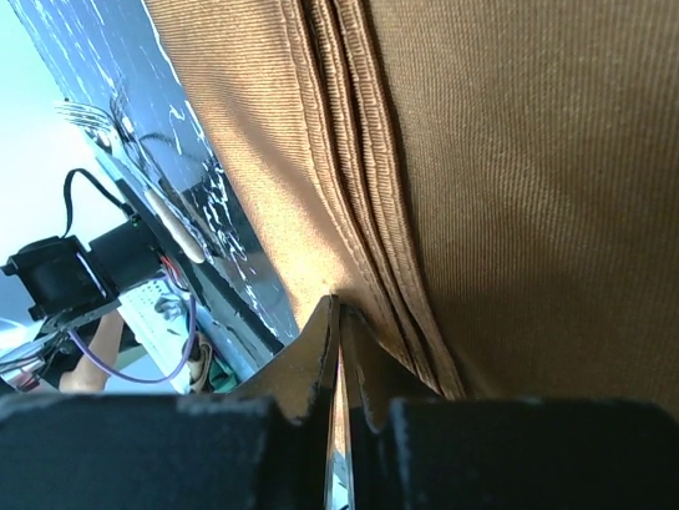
camera distance difference the spot at 197,202 vs the spot at 259,213 (m): 0.129
the spot at 614,383 depth estimate (m): 0.071
camera depth of the spot at 94,14 (m): 0.232
